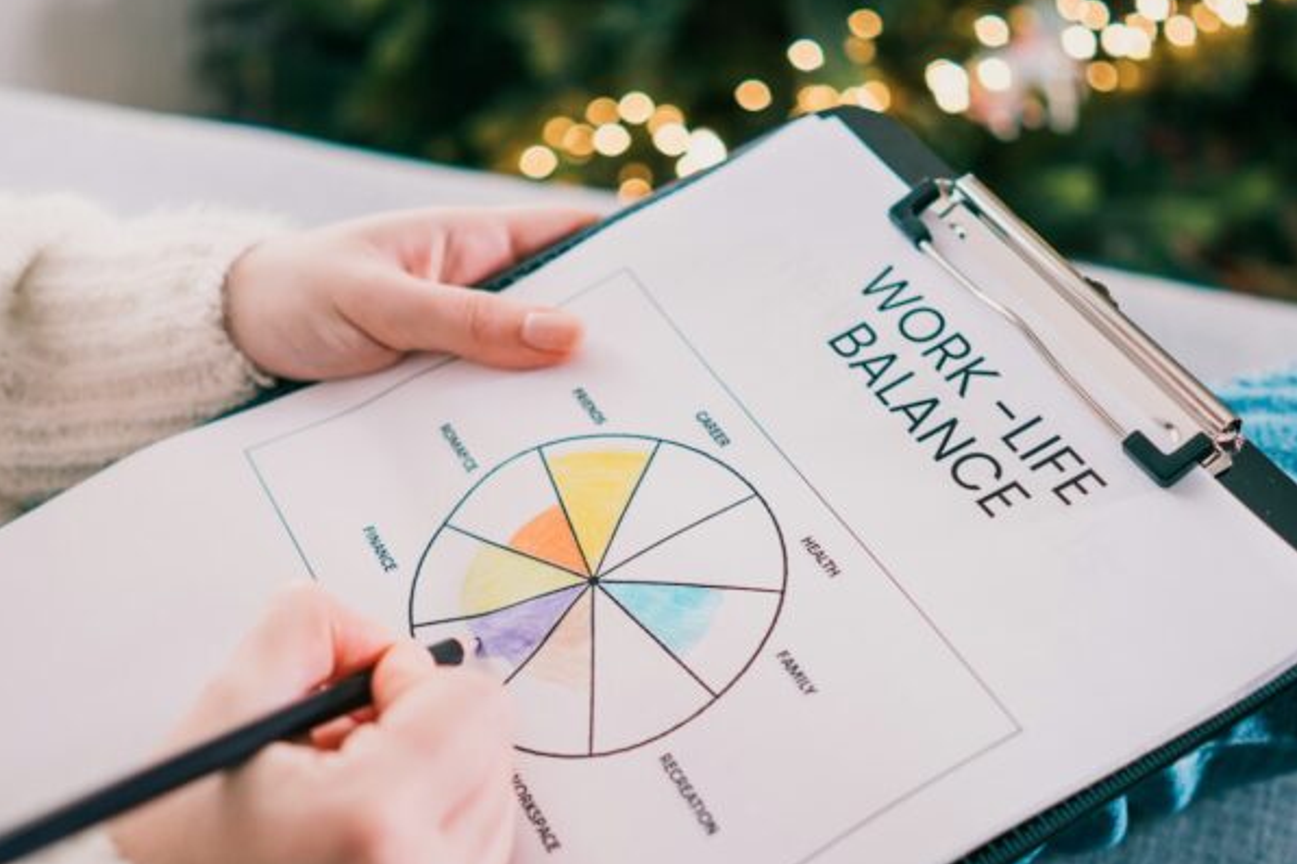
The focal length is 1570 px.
* **camera range to the printed worksheet (centimeters):** 34.6
